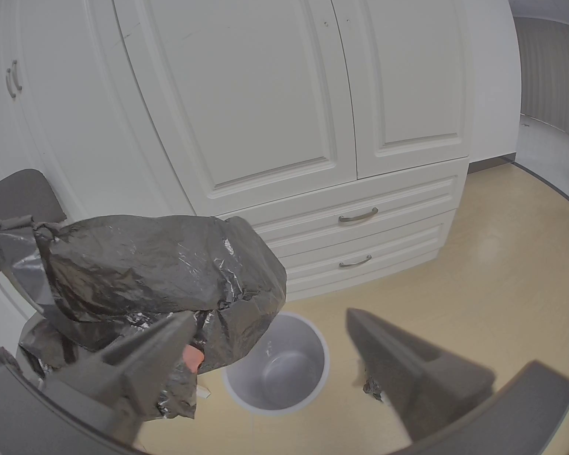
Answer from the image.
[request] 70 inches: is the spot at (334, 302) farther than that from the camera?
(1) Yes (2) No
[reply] 2
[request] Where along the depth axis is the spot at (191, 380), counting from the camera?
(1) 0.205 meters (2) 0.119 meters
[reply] 2
